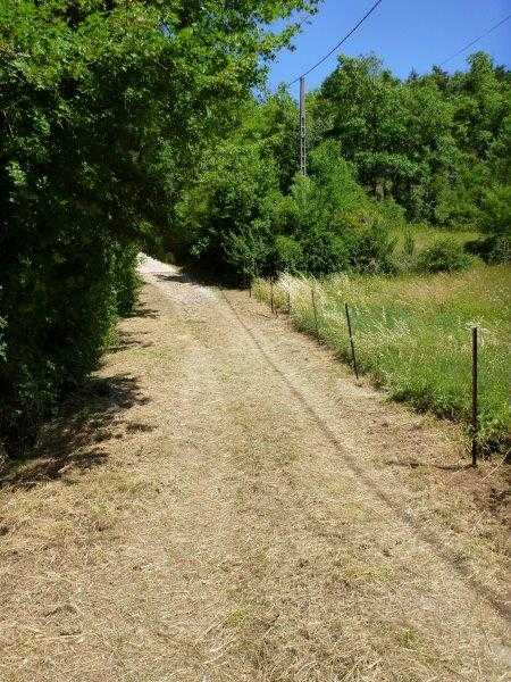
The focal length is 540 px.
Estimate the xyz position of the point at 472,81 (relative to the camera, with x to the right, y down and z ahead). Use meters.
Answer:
(20.71, -24.71, 51.84)

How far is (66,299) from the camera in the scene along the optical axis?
7.57 m

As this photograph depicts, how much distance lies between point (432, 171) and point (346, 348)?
34.3m

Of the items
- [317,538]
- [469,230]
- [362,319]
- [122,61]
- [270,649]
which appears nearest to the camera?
[270,649]

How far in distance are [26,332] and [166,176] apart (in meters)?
3.06

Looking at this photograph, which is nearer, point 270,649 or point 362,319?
point 270,649

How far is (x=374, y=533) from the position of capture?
500cm

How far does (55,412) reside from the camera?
26.2 feet

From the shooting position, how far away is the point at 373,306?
49.1 ft

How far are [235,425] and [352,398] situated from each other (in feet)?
6.82

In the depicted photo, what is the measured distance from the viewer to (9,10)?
5039mm

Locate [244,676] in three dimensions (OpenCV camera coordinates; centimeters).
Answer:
(-7, 220, 357)

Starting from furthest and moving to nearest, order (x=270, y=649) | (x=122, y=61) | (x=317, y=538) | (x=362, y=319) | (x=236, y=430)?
(x=362, y=319)
(x=236, y=430)
(x=122, y=61)
(x=317, y=538)
(x=270, y=649)

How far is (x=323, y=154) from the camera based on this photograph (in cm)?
2312

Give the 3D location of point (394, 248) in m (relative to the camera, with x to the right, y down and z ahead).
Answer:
(6.31, -4.20, 24.70)

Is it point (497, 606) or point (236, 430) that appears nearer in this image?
point (497, 606)

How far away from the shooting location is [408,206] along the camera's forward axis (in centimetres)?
3978

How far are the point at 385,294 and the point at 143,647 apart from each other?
1446 cm

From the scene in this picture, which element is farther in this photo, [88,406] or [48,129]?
[88,406]

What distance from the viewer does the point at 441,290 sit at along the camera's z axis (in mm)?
18172

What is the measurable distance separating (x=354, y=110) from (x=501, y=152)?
11.2 metres

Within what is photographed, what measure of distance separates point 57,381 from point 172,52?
15.5ft

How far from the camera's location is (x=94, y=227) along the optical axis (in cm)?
704
